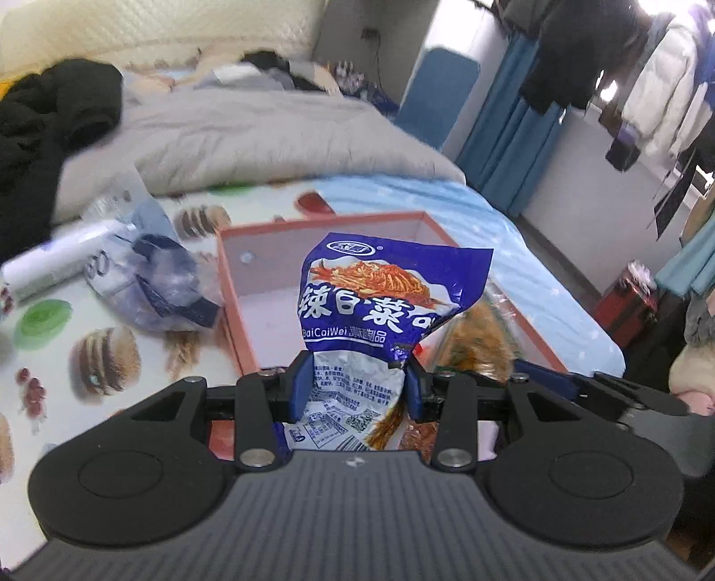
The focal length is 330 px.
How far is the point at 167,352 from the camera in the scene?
1.130ft

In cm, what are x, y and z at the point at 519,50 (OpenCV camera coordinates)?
(106.6, -150.9, 160.7)

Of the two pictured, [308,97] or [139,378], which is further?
[308,97]

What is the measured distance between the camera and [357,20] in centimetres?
155.2

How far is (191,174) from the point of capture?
1.811ft

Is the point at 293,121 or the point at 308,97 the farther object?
the point at 308,97

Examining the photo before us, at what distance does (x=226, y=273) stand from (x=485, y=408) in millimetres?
278

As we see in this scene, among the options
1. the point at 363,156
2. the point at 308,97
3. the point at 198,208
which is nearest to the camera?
the point at 198,208

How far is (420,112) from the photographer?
1615 mm

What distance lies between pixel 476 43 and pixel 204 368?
2.159 metres

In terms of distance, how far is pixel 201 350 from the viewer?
365mm

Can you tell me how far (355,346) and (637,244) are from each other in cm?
222.3

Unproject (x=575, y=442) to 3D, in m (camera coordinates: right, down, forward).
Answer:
(0.047, 0.034, 0.054)

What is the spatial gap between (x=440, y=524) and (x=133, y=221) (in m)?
0.540

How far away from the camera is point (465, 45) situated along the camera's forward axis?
1.546 m

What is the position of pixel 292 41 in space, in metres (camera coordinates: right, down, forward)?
(-0.359, -1.328, 1.486)

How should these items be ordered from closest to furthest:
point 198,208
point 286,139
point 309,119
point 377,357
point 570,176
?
point 377,357
point 198,208
point 286,139
point 309,119
point 570,176

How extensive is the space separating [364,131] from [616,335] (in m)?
1.480

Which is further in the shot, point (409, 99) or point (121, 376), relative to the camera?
point (409, 99)

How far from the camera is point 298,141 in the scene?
683mm

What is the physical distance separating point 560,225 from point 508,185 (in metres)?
0.461

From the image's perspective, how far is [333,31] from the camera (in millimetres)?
1547

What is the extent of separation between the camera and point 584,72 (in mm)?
886
